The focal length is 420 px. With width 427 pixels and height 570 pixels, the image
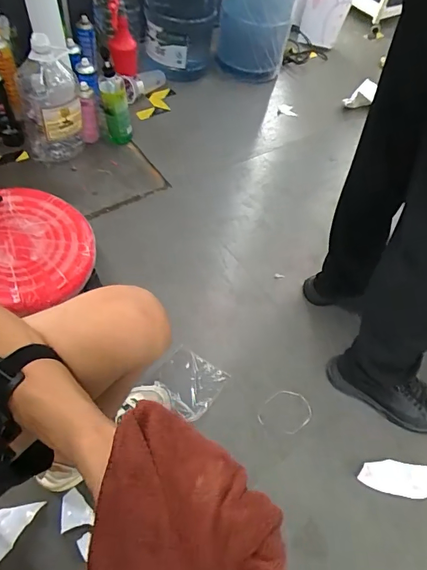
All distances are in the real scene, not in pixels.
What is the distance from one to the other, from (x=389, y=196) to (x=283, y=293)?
0.350 metres

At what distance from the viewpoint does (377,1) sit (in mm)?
1900

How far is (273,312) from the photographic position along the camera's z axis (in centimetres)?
105.5

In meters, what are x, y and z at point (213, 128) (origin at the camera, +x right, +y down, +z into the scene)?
(-0.001, -0.568, 1.512)

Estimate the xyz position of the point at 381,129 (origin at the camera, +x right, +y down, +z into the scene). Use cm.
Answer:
(33.6, -31.1, 83.2)

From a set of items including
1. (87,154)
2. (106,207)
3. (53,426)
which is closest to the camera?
(53,426)

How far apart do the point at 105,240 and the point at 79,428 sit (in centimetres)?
83.6

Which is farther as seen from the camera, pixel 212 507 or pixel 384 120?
pixel 384 120

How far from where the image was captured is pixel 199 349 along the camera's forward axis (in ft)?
3.214

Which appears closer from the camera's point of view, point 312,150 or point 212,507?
point 212,507

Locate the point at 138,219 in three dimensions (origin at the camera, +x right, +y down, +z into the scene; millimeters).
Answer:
(-207, -181, 1148)

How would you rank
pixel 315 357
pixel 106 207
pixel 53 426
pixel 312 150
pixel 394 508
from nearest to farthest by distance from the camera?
pixel 53 426, pixel 394 508, pixel 315 357, pixel 106 207, pixel 312 150

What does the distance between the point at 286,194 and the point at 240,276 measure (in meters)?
0.352

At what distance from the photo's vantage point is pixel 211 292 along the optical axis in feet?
3.513

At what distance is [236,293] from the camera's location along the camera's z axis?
3.529 feet

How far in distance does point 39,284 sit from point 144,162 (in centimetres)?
63.4

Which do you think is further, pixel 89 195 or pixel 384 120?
pixel 89 195

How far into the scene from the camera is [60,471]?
2.399 ft

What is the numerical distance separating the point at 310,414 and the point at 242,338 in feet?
0.751

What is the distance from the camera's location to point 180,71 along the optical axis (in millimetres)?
1535

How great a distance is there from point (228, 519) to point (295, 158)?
1.324 metres

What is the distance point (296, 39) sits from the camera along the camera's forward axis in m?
1.717

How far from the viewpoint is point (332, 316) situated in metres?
1.055
